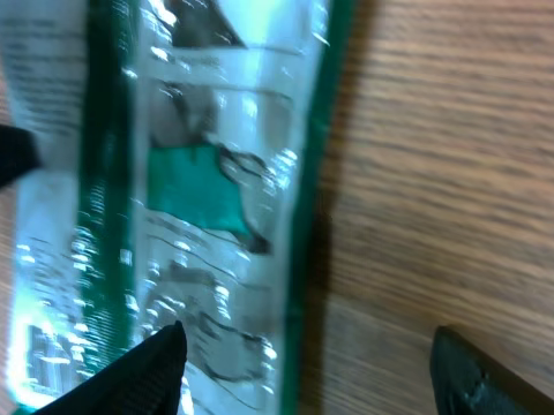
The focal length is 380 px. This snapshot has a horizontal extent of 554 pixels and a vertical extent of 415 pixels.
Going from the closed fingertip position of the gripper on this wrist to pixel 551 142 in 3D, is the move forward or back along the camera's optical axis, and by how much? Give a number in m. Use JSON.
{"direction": "back", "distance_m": 0.020}

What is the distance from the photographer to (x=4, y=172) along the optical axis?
14.5 centimetres

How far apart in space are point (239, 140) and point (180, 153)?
0.073 ft

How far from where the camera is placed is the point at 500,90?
3.05 inches

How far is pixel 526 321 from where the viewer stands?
84 mm

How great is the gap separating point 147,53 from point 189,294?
0.076 m

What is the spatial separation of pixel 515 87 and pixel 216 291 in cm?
9.7

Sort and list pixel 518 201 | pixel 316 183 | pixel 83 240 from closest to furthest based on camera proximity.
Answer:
pixel 518 201 < pixel 316 183 < pixel 83 240

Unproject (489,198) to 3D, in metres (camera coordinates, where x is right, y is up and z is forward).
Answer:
(0.049, 0.002, 0.082)

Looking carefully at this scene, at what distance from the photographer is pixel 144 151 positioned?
0.405 feet

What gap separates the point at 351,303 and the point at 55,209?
120 mm

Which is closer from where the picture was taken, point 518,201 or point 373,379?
point 518,201

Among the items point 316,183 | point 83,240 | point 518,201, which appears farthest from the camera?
point 83,240

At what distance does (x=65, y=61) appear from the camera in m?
0.135

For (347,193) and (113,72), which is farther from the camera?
(113,72)

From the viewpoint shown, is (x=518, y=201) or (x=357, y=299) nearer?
(x=518, y=201)

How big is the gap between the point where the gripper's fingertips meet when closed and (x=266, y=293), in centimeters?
2.2

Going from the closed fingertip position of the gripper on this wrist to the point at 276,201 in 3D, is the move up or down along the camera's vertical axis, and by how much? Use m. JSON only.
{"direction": "up", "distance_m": 0.036}

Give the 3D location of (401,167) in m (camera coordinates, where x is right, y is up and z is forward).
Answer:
(0.031, 0.010, 0.091)

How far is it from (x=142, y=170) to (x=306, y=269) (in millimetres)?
62

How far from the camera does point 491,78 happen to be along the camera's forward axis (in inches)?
3.07

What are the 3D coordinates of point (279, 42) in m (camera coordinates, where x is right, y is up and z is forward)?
(0.001, 0.042, 0.094)

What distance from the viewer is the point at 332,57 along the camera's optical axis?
0.092 metres

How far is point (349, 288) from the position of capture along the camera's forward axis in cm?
10.4

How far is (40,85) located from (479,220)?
0.503 ft

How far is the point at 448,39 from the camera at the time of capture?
0.081 metres

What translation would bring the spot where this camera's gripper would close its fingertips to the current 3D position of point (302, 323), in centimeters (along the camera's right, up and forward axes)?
(0.0, -0.1, 1.9)
